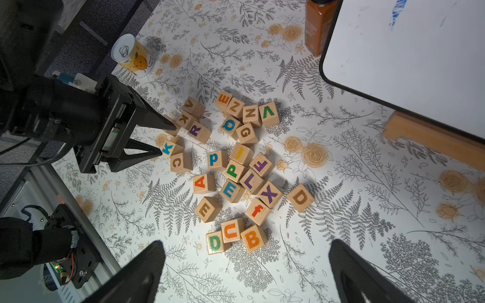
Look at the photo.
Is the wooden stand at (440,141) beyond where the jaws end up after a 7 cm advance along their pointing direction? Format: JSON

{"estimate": true}

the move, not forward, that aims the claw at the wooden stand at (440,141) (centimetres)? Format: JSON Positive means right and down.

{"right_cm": 22.7, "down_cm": -1.1}

